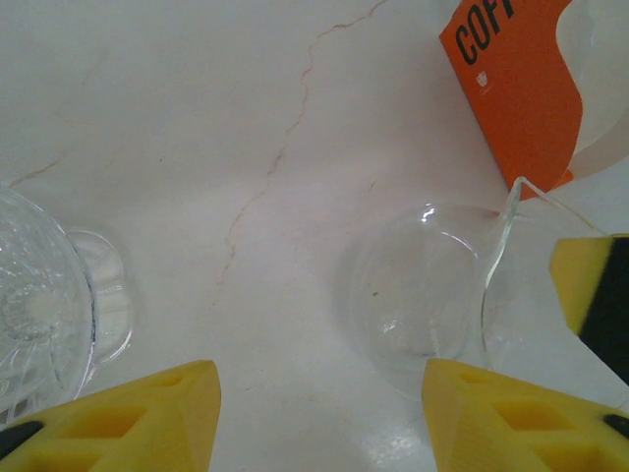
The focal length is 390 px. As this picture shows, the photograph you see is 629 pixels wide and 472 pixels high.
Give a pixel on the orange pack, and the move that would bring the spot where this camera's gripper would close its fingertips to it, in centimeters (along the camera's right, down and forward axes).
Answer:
(511, 98), offset (11.1, -11.3, 12.6)

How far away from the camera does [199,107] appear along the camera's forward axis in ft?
0.746

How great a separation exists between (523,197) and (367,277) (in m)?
0.124

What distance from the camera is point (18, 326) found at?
0.201 m

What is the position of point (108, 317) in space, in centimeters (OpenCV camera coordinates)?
(-11.3, 4.4, 20.9)

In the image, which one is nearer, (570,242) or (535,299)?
(570,242)

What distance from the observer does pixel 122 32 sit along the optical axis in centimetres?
22.2

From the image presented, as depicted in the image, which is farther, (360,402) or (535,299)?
(535,299)

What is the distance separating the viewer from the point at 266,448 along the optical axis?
220 millimetres

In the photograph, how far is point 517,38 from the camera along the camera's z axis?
0.644ft

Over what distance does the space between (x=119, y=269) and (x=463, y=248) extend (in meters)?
0.210

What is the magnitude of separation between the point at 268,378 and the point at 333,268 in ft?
0.243

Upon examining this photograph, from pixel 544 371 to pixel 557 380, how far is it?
12 millimetres

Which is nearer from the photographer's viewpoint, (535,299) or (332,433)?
(332,433)

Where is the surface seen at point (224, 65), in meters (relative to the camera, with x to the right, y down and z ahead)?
(-0.055, -0.103, 0.232)

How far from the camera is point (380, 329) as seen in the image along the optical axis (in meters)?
0.238

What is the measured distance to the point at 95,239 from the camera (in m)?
0.211

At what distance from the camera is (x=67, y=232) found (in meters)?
0.209
